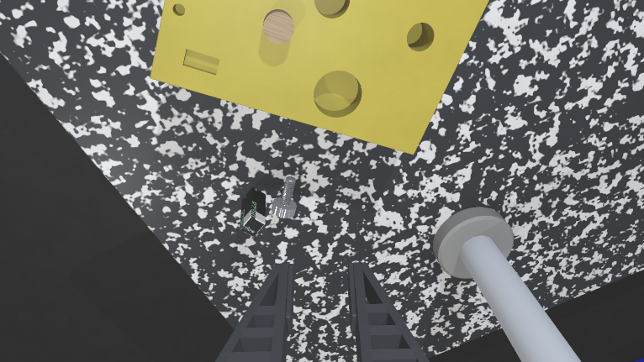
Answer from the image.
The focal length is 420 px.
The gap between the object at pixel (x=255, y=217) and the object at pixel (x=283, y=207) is 0.8 cm.
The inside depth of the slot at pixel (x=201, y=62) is 0.4 cm.
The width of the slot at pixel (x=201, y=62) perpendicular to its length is 1.2 cm.
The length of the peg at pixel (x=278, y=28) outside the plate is 1.3 cm.
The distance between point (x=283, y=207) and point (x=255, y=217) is 4.2 cm.
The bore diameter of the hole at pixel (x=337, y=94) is 3.7 cm.
